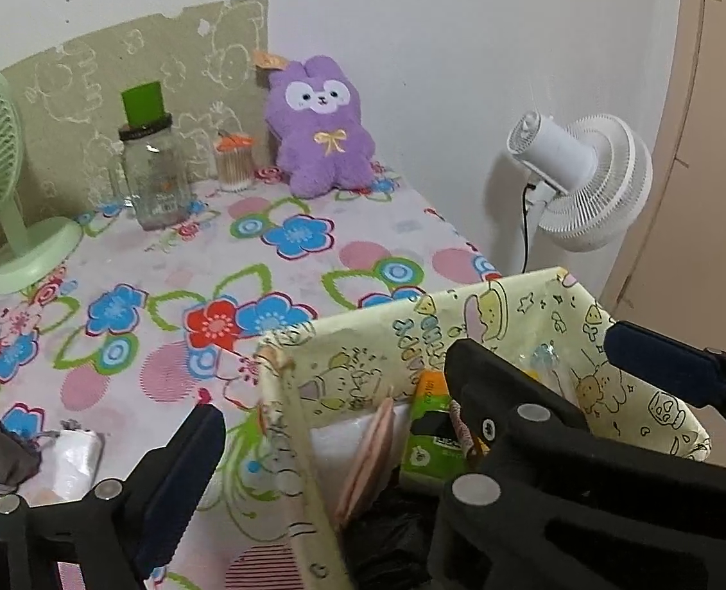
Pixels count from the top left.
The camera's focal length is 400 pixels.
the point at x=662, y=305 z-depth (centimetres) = 96.4
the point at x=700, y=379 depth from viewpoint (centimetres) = 9.6
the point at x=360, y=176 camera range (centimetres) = 51.9
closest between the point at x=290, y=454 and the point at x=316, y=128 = point at x=290, y=454
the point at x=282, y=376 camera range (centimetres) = 18.3
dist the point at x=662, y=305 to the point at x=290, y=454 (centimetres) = 125.5
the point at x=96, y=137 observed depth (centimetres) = 46.8
